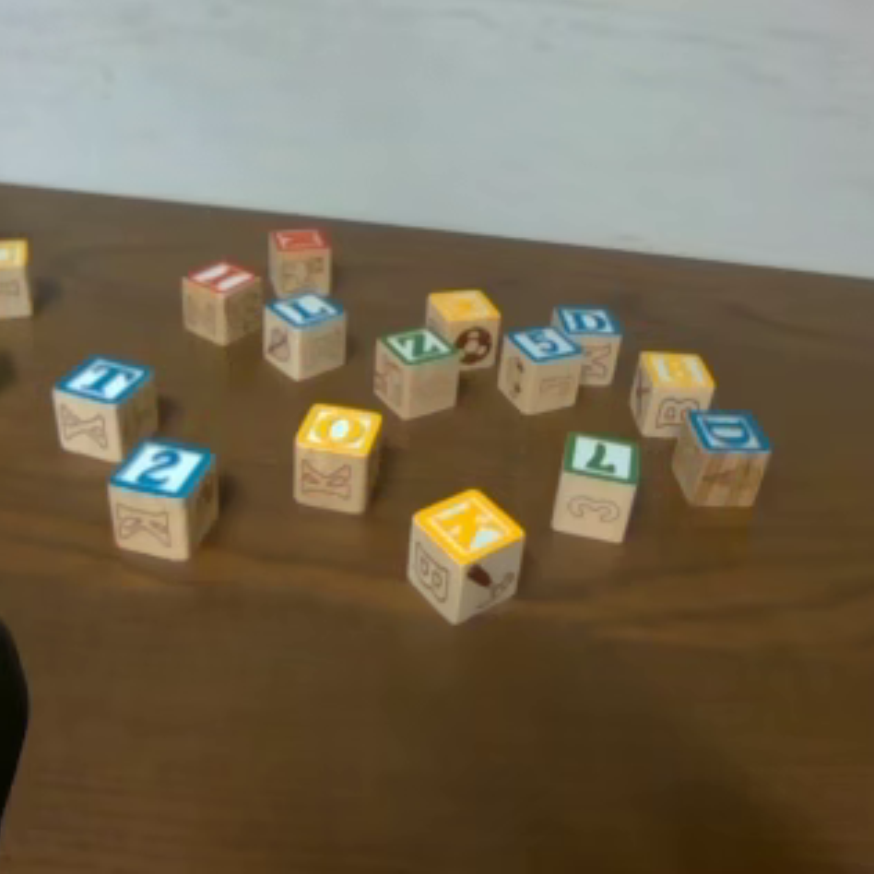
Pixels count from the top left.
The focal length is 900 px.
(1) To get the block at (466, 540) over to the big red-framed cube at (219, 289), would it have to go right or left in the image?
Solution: left
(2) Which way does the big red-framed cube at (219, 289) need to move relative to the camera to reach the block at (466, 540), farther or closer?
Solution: closer
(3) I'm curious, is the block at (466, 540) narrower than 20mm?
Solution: No.
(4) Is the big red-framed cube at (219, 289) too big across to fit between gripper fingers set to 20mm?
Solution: Yes.
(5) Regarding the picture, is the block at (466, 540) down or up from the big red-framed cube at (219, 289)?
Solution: down
